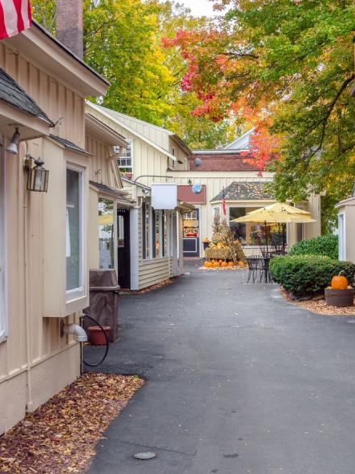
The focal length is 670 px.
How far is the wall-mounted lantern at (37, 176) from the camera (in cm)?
657.4
